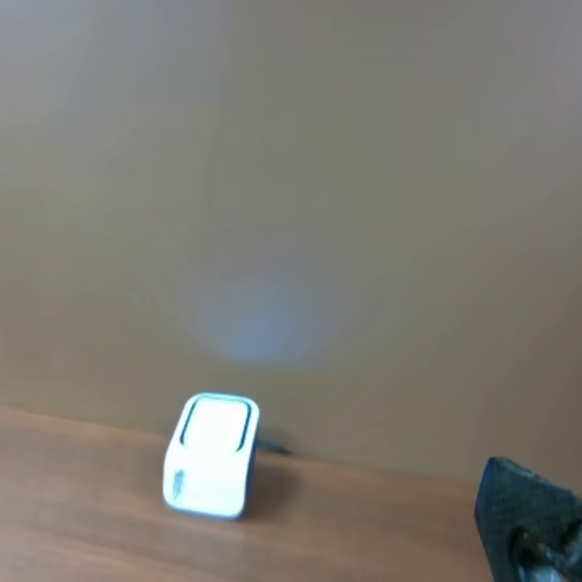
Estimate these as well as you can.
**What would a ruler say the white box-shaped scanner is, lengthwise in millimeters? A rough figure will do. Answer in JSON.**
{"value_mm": 137}

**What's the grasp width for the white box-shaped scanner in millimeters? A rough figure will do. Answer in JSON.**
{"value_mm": 91}

